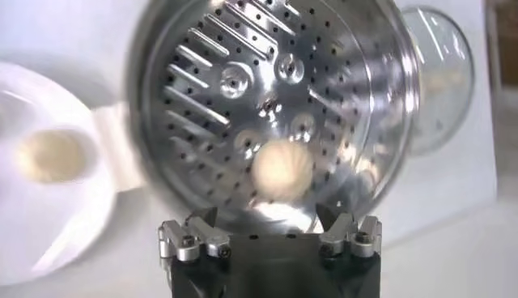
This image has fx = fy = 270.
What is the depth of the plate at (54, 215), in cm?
40.4
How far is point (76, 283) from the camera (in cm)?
43.5
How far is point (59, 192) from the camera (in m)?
0.408
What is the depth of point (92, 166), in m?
0.407
